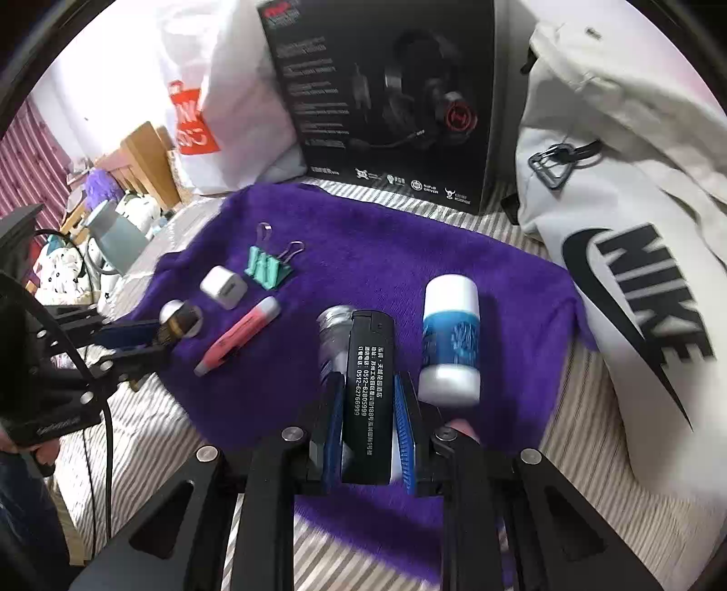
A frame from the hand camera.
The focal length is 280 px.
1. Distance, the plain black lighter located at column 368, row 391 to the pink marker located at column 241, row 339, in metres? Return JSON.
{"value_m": 0.128}
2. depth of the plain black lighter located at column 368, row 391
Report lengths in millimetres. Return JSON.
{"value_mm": 114}
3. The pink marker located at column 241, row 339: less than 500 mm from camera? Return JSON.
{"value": true}
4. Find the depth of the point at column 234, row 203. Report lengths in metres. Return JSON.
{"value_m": 0.261}
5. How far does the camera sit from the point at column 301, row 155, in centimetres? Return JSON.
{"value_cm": 29.4}
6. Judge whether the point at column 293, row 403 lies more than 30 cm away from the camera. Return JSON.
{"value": false}
